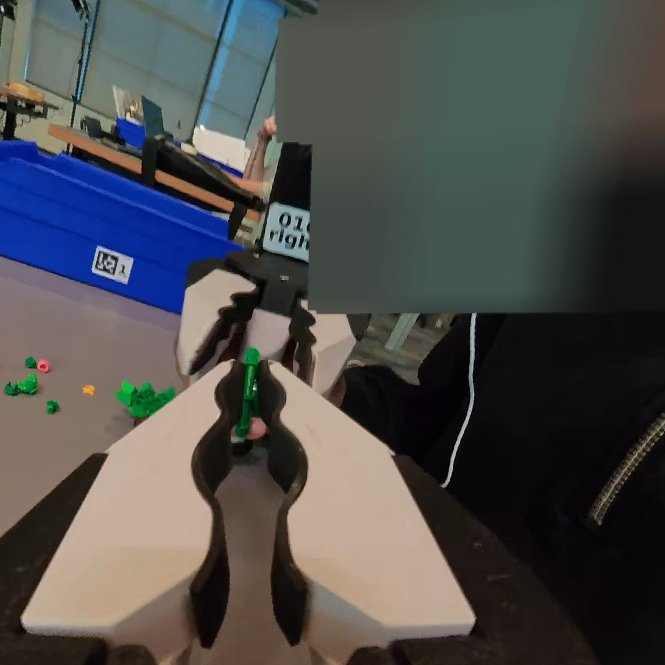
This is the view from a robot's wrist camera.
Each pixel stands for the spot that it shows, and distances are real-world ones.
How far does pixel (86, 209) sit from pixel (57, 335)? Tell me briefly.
~172 mm
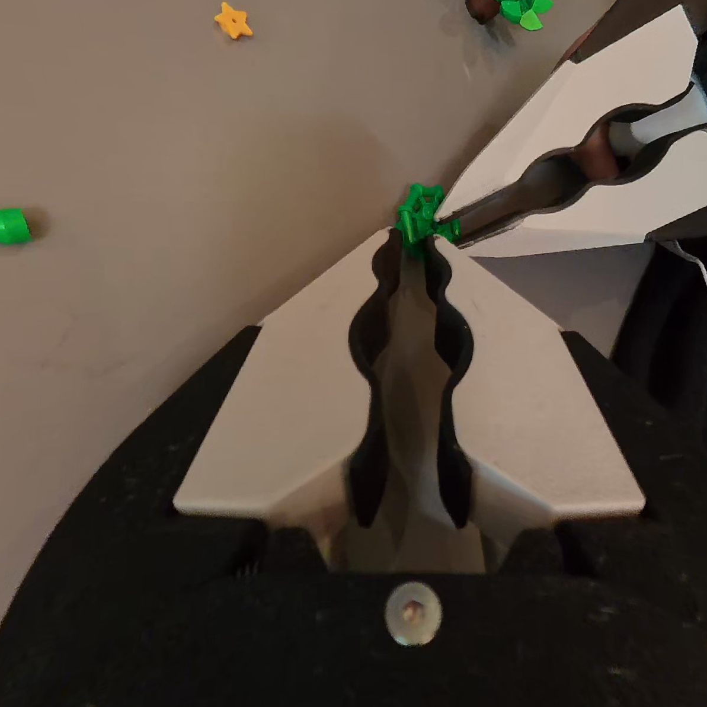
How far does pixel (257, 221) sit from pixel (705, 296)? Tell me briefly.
~256 mm
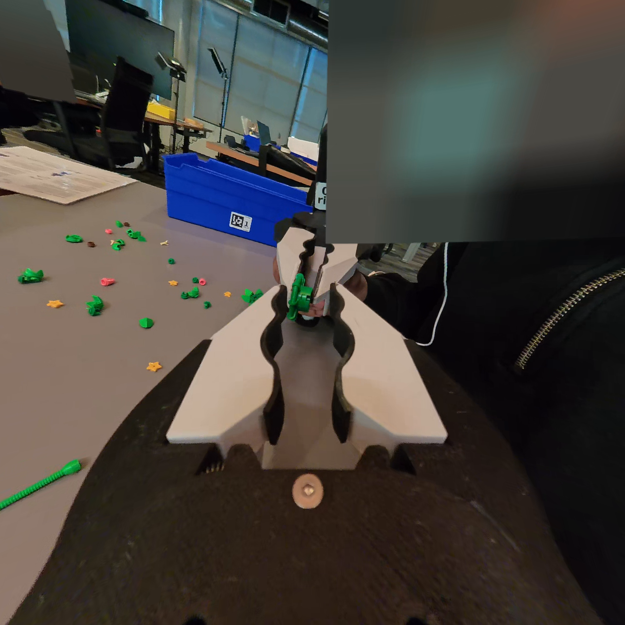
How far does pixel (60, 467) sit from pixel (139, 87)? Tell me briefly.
~2489 mm
